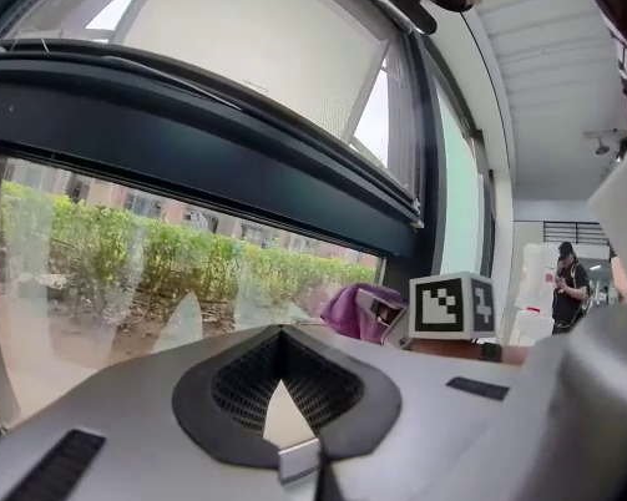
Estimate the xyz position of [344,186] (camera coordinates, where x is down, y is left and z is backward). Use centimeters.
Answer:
(-8.7, -4.4, -25.2)

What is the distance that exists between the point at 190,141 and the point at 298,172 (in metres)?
0.12

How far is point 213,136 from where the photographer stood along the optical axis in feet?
0.47

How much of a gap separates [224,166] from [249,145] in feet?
0.12

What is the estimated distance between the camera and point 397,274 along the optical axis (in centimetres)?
44.8

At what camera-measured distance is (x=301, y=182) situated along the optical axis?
214 mm

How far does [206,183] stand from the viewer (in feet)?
0.49

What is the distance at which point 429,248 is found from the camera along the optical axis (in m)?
0.40

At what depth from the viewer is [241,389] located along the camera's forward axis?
7.1 centimetres

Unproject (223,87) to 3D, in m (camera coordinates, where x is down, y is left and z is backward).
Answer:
(-0.157, 0.080, -0.129)

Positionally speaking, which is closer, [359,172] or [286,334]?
[286,334]

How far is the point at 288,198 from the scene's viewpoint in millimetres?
208

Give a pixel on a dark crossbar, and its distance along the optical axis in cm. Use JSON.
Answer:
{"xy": [193, 156], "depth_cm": 13.8}

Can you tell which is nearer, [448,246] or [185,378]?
[185,378]

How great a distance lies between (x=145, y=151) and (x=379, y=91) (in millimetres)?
737

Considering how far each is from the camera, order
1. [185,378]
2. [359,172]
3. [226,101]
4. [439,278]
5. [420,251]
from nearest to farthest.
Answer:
[185,378]
[226,101]
[439,278]
[359,172]
[420,251]

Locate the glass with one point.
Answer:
(106,282)

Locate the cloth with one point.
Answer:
(353,308)

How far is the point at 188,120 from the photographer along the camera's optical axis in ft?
0.41

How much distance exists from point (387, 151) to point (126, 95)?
0.56 metres
